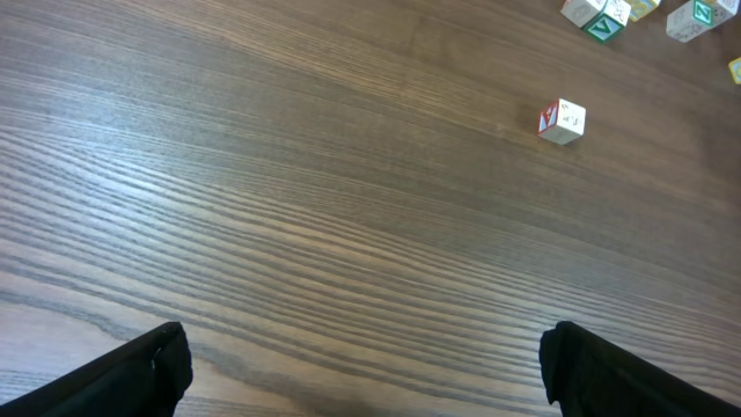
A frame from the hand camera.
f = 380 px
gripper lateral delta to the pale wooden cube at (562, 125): 18 cm right.
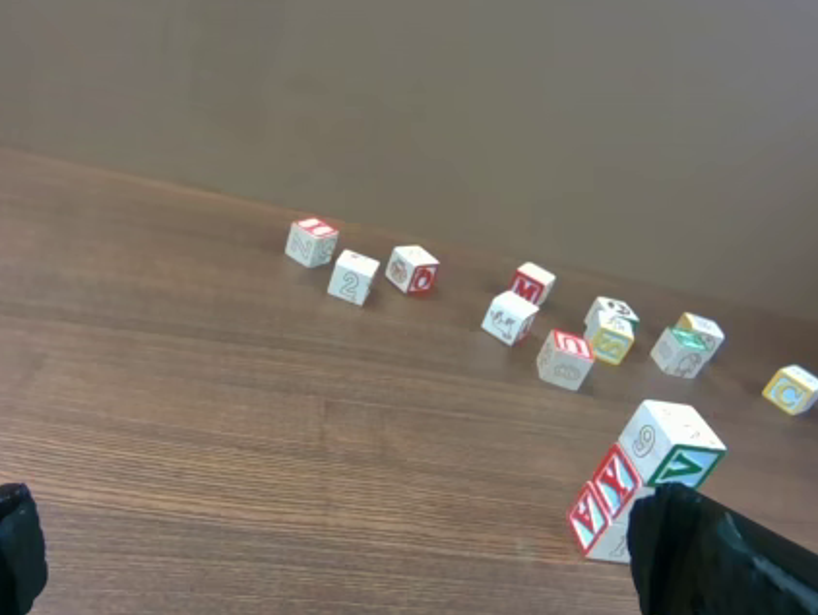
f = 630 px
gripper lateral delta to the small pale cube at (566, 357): 16 cm right.
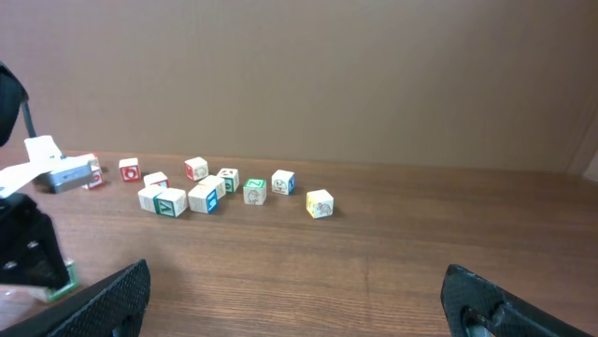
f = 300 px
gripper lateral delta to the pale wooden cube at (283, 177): 2 cm left.
